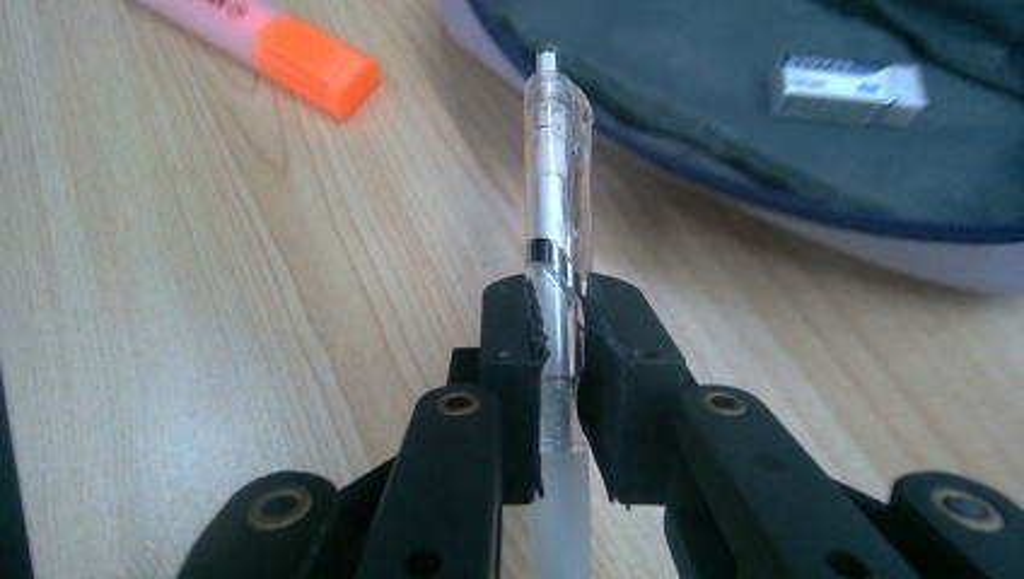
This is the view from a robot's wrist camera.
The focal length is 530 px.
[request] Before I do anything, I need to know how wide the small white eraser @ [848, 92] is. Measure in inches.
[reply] 0.8 in.
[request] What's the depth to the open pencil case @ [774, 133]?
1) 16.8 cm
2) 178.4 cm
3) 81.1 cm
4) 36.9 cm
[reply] 1
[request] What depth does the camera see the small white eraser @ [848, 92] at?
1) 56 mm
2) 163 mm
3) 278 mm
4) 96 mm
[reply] 2
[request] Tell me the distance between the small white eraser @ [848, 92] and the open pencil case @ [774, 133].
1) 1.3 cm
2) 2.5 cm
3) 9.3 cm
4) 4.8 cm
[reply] 2
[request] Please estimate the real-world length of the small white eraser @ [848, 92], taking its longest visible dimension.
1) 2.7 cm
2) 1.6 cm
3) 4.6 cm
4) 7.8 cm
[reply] 3
